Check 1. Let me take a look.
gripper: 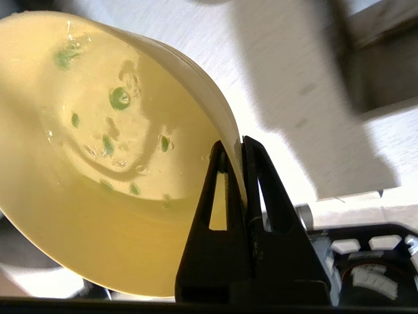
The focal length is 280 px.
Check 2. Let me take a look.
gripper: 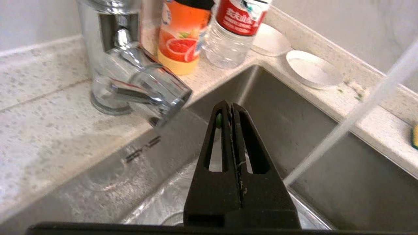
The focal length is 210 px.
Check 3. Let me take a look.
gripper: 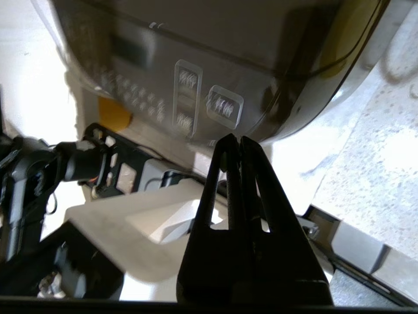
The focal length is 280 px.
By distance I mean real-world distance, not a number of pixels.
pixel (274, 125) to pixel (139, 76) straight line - 107 millimetres
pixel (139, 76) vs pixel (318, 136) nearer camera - pixel (139, 76)
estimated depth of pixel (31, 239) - 518 millimetres
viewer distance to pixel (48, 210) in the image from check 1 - 178 millimetres
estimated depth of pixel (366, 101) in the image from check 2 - 392 millimetres
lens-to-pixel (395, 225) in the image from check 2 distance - 390 millimetres
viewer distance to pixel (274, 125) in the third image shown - 152 millimetres
